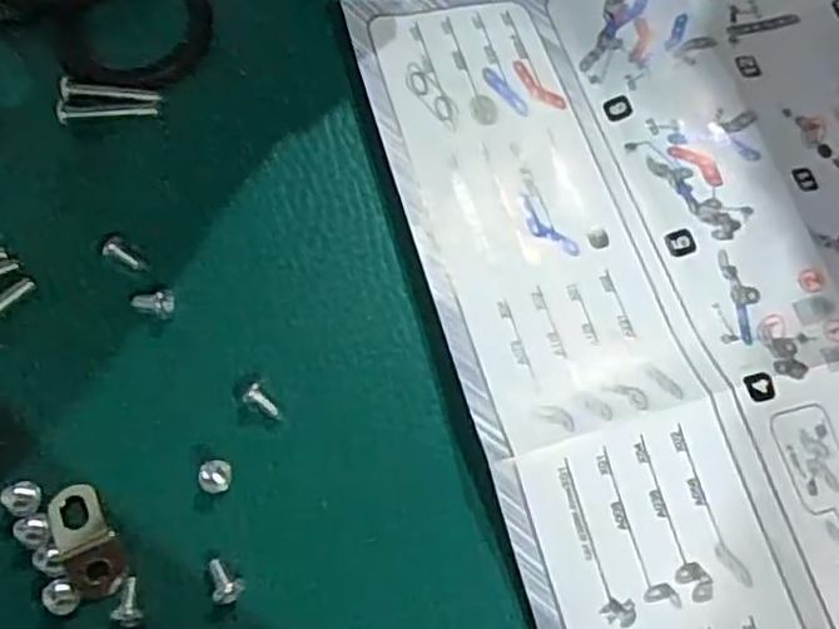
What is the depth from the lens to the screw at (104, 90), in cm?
18.3
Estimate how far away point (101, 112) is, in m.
0.180
